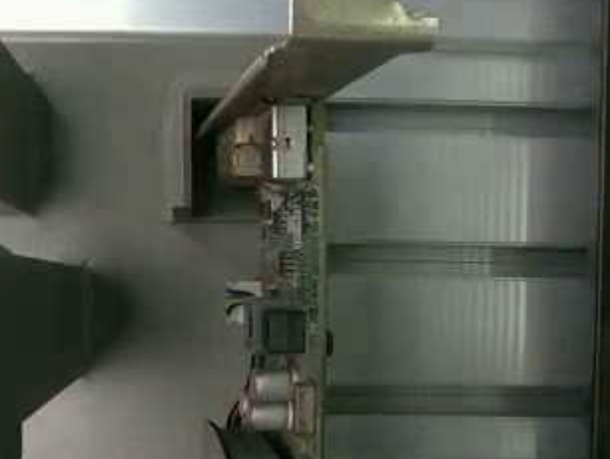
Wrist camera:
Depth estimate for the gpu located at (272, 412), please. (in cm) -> 14.7 cm
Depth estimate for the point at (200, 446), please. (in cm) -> 21.2 cm
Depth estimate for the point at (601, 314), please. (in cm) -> 21.6 cm
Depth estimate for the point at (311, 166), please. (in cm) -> 14.1 cm
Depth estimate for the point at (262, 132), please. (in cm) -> 14.9 cm
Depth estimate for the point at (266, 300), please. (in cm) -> 15.3 cm
